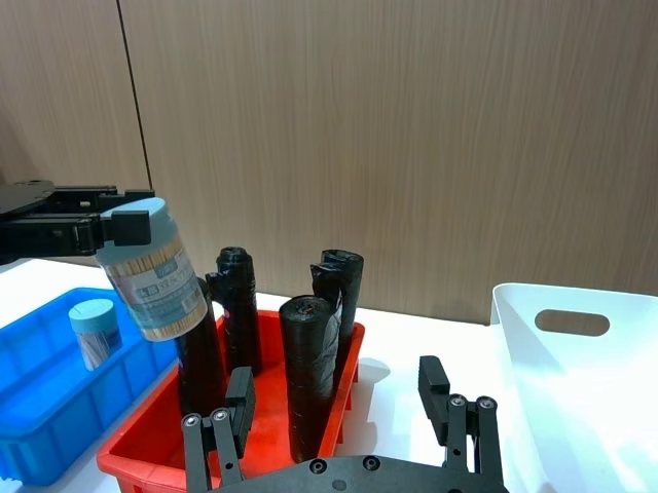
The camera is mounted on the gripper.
> 0.3 metres — is the white box at (576,381) closer than that to the camera?
No.
> 0.3 metres — is the point at (564,248) closer than that to the camera?
No.
> 0.3 metres — is the point at (515,303) closer than that to the camera?
No.
> 0.7 metres — is the point at (220,276) closer than that to the camera?
Yes.
> 0.3 metres — is the point at (518,120) closer than that to the camera?
No.
> 0.3 metres — is the point at (527,244) closer than that to the camera?
No.
